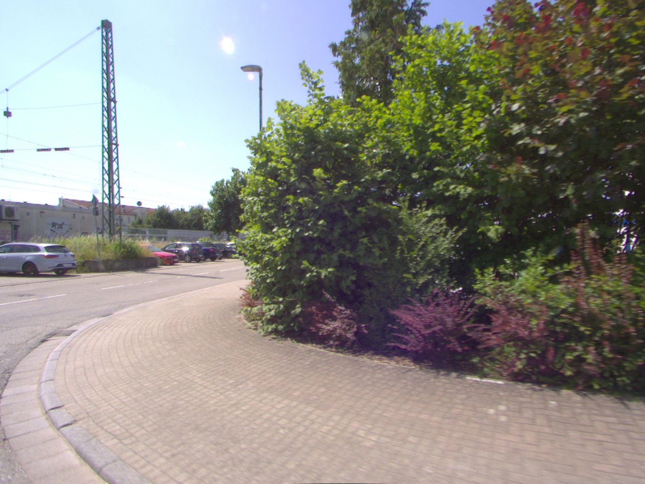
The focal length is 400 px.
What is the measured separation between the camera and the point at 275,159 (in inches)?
260

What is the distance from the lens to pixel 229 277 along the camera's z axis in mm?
18773

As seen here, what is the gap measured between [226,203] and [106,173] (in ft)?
56.9

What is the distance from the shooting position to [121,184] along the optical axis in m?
23.2

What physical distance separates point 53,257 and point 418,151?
57.7ft

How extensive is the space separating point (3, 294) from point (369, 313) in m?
12.0

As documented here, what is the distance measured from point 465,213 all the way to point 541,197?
1364 millimetres

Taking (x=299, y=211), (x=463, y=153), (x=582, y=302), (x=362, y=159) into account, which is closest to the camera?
(x=582, y=302)

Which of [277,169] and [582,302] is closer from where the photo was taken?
[582,302]

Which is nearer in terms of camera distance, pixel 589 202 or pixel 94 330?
pixel 589 202

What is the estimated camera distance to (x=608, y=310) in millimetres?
3504

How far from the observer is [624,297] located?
363cm

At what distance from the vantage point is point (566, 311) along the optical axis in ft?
12.5

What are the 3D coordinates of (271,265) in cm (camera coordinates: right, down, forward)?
(-85, 37, 662)

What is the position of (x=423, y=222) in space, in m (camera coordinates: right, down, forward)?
(1.39, -0.26, 5.35)

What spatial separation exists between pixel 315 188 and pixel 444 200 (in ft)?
6.40

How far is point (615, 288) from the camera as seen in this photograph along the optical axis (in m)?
3.63

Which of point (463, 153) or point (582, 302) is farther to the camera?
point (463, 153)

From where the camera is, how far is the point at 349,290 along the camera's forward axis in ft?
18.6

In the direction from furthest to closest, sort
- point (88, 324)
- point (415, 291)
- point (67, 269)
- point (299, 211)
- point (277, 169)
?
point (67, 269) > point (88, 324) > point (277, 169) > point (299, 211) > point (415, 291)

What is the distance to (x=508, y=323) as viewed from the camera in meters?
7.38

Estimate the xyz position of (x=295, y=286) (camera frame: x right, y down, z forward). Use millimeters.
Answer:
(-439, 710, 6556)

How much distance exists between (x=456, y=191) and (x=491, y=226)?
2.25 feet
